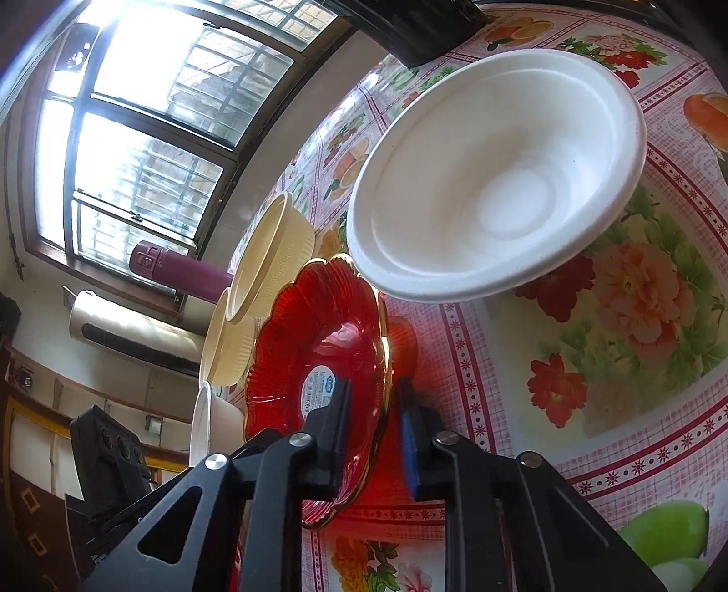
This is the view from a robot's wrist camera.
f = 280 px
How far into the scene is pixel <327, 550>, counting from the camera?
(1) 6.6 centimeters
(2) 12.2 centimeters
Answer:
2
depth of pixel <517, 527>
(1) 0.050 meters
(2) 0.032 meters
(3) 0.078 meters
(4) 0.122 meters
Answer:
1
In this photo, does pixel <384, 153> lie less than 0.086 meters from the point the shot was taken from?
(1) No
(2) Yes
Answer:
1
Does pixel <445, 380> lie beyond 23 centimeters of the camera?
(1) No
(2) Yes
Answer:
1
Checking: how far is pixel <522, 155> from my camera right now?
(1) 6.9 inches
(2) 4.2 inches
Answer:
2
